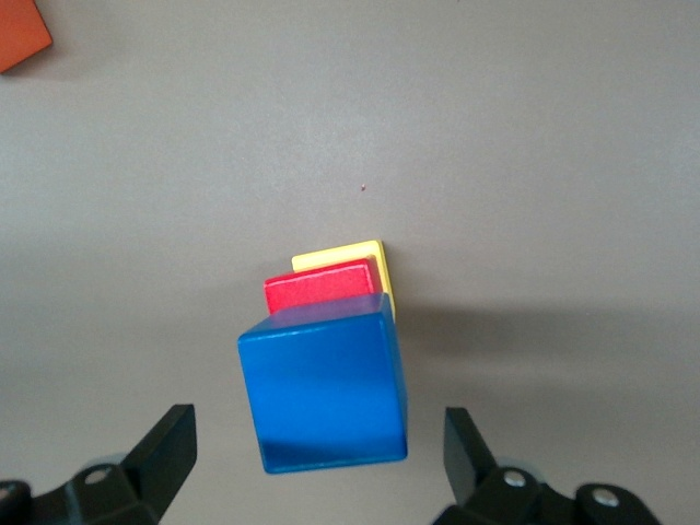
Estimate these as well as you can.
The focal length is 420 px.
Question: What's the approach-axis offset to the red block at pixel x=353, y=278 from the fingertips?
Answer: 25 millimeters

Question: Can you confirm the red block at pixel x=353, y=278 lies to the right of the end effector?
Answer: yes

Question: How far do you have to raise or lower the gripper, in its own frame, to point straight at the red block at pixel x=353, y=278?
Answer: up: 51 millimeters

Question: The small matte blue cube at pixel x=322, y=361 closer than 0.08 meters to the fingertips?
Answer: yes

